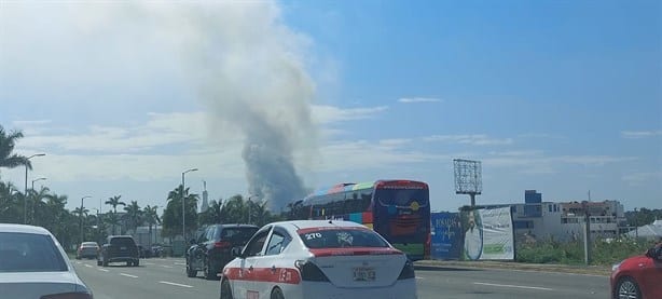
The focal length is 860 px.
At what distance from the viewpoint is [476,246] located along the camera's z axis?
3756 centimetres

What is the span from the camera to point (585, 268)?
1148 inches

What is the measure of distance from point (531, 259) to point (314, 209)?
9685 mm

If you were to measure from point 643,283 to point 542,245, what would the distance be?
22.8 m

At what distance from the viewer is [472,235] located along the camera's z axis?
124 ft

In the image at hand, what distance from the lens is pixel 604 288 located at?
67.4 ft

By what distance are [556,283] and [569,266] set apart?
8656 millimetres

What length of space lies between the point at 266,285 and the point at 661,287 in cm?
656

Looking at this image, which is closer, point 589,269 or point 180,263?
point 589,269

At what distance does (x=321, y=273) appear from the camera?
11.4 m

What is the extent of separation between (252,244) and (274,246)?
40.1 inches

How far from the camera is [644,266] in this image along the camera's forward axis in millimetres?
14492

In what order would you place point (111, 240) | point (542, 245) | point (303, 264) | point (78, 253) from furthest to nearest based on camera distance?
1. point (78, 253)
2. point (111, 240)
3. point (542, 245)
4. point (303, 264)

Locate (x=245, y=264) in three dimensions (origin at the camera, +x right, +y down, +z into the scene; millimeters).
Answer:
(-1353, 1821, 13516)

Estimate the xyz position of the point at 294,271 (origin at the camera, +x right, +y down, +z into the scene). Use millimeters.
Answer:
(-489, 1651, 11602)

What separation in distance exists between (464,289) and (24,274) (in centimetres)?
1488

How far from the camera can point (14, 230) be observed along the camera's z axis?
864 centimetres

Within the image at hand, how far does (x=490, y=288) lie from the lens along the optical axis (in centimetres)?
2116

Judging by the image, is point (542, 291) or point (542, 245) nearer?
point (542, 291)

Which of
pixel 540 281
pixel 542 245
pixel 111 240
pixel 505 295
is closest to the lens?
pixel 505 295

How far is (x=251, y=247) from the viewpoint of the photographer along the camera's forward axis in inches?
541

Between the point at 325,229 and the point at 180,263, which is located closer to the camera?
the point at 325,229

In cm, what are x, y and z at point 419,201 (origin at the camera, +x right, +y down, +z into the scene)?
(340, 198, 3272)
